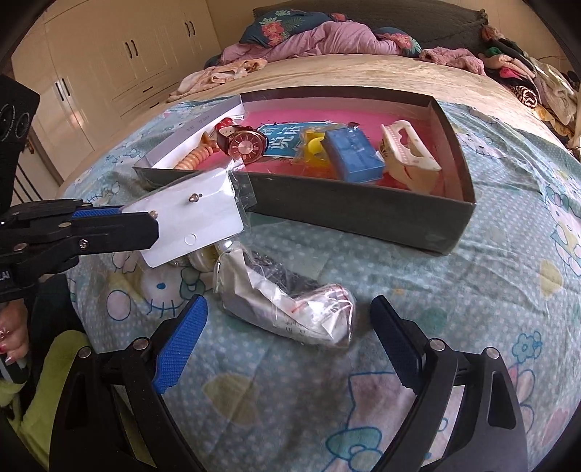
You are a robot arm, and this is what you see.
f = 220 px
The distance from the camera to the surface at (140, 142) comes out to 40.0 centimetres.
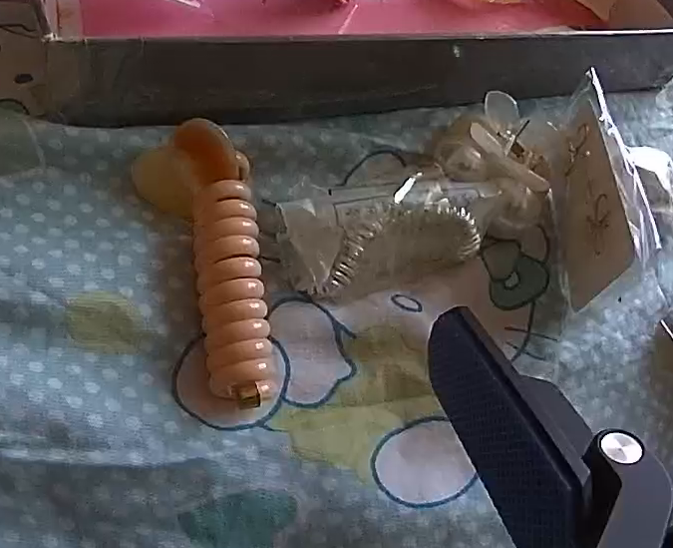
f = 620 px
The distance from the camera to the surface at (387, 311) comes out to 18.2 centimetres.
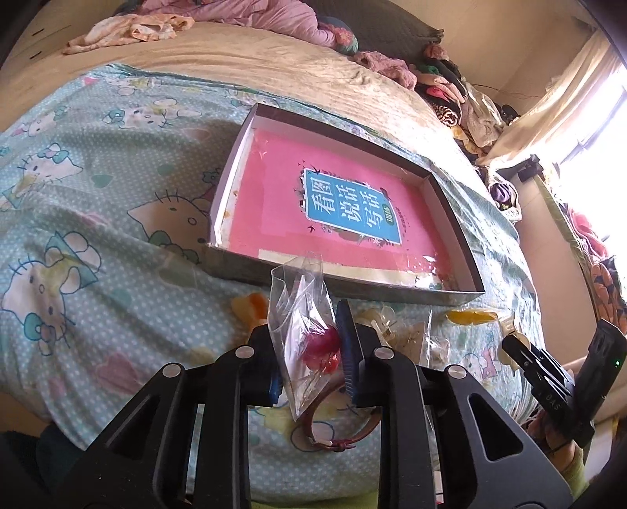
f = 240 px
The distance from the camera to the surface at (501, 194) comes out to 122.9 centimetres.
